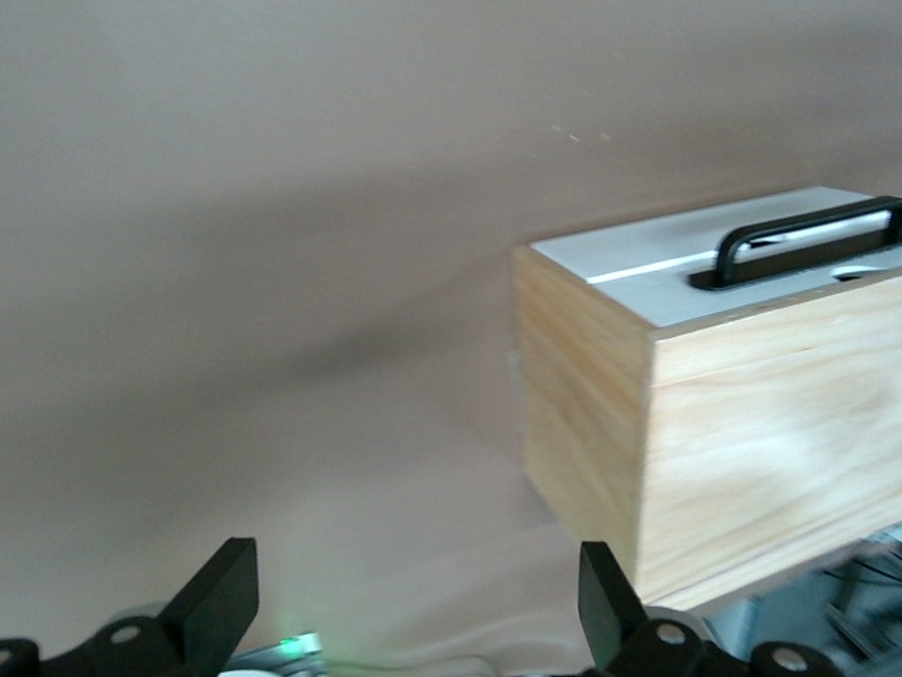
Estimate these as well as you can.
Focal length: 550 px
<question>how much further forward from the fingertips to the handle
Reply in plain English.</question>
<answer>I'd say 200 mm.</answer>
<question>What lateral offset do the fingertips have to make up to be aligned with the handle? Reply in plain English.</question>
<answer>Estimate: 186 mm right.</answer>
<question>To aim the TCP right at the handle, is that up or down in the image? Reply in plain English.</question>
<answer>Needs to go up.</answer>
